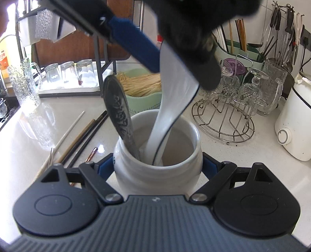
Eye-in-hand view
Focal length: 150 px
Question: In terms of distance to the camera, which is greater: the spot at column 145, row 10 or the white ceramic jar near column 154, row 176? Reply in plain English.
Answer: The spot at column 145, row 10.

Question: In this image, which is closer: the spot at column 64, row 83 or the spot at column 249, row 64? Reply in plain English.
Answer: The spot at column 249, row 64 is nearer.

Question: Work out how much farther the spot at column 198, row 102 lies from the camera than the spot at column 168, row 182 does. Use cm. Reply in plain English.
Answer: About 30.2 cm further away.

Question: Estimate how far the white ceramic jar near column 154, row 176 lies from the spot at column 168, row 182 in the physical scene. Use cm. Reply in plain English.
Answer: My estimate is 1.0 cm.

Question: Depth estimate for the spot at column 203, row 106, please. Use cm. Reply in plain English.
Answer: 36.9 cm or so.

